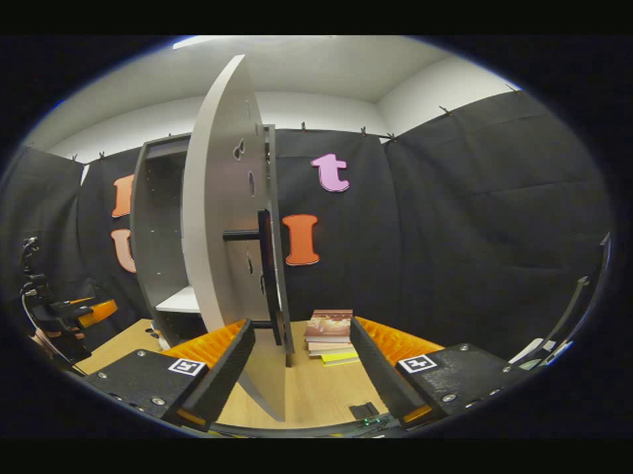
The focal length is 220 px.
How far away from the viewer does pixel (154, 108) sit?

around 109 centimeters

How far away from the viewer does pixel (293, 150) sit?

around 107 centimeters

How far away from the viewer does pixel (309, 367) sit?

around 61 centimeters

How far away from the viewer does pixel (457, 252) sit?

around 80 centimeters

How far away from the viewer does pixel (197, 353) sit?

around 8 centimeters

